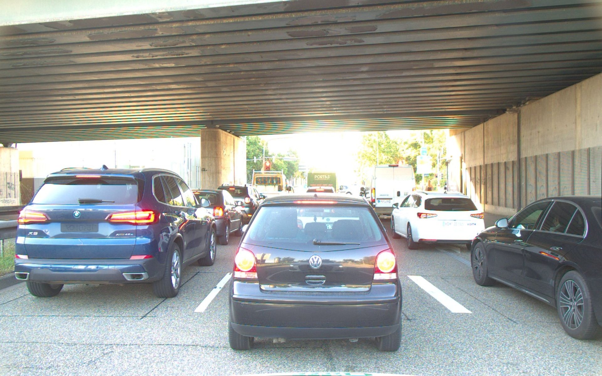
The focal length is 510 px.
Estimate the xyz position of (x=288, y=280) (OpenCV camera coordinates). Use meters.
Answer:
(-0.15, 0.79, 4.37)

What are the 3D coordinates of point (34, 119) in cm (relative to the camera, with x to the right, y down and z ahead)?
(-1460, -335, 2717)

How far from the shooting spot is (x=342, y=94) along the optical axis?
68.4 feet

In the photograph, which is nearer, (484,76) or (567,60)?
(567,60)

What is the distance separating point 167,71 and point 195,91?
3366 millimetres

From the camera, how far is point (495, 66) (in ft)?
52.6

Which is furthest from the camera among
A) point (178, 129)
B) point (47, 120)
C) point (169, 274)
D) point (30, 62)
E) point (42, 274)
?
point (178, 129)

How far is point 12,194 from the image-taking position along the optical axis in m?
41.4

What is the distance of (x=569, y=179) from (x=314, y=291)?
51.1 ft

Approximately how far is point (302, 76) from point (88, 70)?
270 inches

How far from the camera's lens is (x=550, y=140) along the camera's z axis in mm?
18546

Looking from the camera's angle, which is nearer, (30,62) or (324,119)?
(30,62)

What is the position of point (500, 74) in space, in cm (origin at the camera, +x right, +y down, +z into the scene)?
(663, -358, 1726)

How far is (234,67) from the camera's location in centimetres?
1578

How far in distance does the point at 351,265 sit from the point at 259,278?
0.82 metres

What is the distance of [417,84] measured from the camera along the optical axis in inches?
738

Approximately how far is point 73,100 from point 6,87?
2996mm

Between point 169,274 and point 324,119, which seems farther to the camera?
point 324,119

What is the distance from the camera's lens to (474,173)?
1144 inches

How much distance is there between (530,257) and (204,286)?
4.69 metres

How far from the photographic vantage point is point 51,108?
76.3 feet

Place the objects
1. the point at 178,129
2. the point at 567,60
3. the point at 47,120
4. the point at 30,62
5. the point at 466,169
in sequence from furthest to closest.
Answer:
the point at 178,129, the point at 466,169, the point at 47,120, the point at 567,60, the point at 30,62

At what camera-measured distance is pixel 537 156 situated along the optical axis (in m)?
19.7
